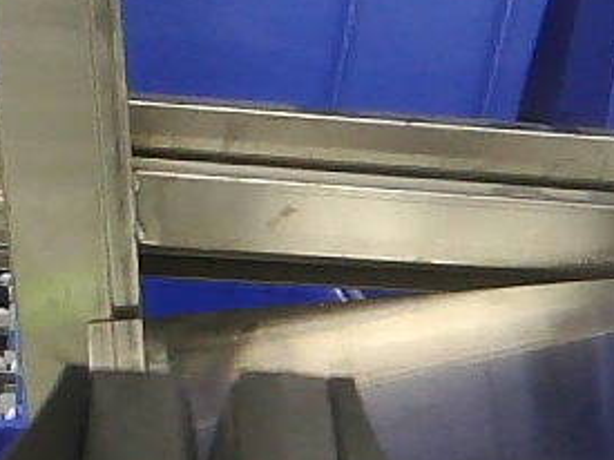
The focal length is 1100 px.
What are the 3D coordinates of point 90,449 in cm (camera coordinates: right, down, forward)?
(-1.9, 1.9, 9.5)

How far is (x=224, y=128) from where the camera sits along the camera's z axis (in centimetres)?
55.3

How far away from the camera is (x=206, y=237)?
1.734 feet

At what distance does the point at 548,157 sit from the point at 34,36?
0.278m

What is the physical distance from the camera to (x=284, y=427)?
0.100 m

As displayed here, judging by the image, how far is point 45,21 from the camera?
46.8 centimetres

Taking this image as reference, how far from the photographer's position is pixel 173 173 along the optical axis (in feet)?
1.698

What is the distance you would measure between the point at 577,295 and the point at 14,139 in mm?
283

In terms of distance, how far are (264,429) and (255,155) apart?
462mm

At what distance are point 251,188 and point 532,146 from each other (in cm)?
15.9

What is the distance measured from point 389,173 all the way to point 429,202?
0.030 m

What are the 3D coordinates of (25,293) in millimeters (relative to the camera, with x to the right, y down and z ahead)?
(-132, 30, 508)

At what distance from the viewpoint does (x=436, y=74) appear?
0.666m

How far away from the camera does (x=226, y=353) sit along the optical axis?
1.573 ft

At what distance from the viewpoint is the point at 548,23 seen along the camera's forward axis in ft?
2.371

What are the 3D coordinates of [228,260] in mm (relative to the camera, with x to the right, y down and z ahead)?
(-38, 15, 546)

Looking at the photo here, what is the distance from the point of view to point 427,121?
22.83 inches

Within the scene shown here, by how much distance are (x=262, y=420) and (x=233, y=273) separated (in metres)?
0.454
